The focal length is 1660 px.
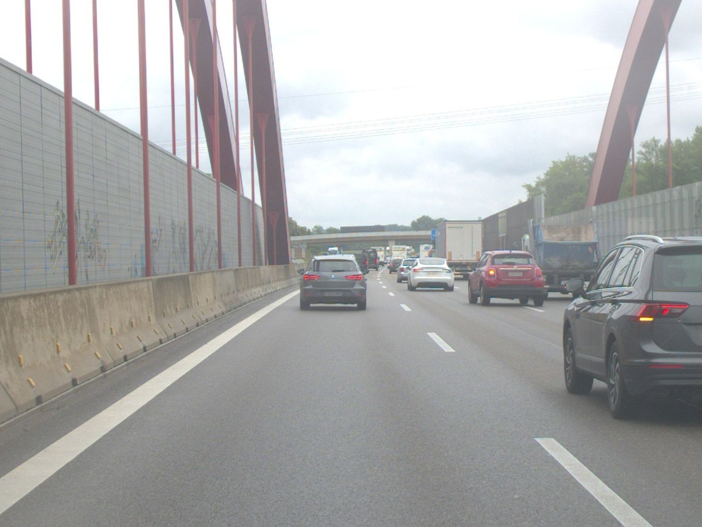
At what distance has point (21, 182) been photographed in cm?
2786

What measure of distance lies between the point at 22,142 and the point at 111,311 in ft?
28.7

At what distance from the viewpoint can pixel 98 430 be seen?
1374 centimetres

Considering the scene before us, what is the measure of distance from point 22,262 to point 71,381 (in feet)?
38.8

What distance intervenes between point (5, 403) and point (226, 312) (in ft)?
69.7

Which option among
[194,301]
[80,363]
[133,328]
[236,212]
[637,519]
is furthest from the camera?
[236,212]

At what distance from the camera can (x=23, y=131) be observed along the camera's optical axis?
28017 millimetres

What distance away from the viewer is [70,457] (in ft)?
39.2

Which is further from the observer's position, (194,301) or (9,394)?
(194,301)

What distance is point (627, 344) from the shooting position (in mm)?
14673

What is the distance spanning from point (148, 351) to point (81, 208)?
1205 centimetres

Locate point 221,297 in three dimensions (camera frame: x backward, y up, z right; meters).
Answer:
(-35.14, -0.72, -2.75)

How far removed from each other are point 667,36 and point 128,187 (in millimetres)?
45433

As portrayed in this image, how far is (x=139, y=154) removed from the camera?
138 ft

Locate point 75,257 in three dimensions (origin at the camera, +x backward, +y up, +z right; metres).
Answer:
(-32.78, 0.12, -5.44)

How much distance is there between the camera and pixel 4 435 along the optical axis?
1304 centimetres

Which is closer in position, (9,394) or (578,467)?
(578,467)

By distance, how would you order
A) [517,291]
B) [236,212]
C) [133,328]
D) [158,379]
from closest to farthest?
1. [158,379]
2. [133,328]
3. [517,291]
4. [236,212]

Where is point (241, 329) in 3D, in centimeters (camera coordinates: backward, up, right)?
(-3109, -124, -206)

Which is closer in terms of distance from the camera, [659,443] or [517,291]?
[659,443]

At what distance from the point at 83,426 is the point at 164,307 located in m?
11.4

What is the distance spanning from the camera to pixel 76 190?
108ft

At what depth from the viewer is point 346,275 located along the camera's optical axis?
4108 cm
